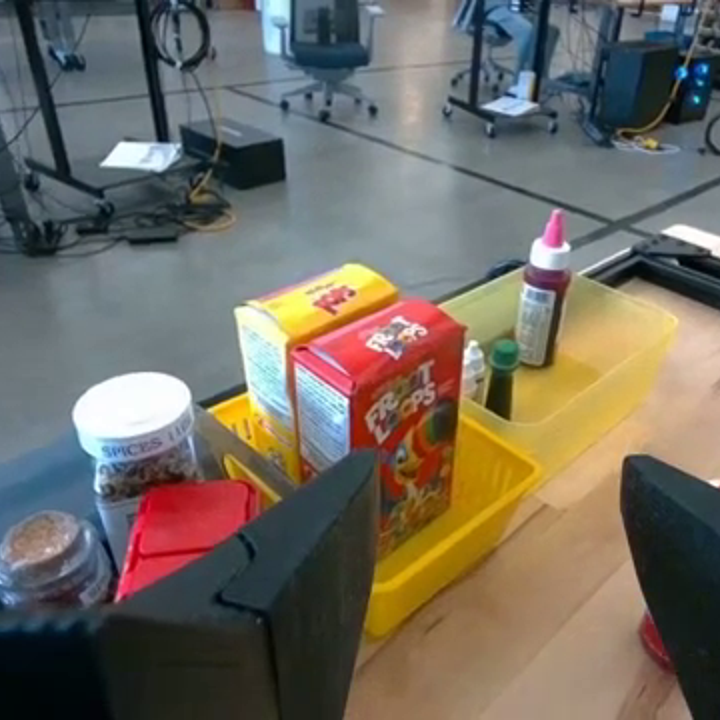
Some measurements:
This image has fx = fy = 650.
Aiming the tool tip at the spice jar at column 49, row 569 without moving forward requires 6.5 inches to the left and 4.2 inches down.
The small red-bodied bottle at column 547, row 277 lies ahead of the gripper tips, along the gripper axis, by 14.1 inches.
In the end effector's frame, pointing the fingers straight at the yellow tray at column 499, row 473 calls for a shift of 0.7 inches to the right and 4.5 inches down.
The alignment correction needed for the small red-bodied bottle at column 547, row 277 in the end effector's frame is 2.4 inches to the right and 1.7 inches down.
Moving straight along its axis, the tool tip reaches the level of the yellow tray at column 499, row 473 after 8.1 inches.
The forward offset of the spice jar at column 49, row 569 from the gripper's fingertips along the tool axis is 4.4 inches.
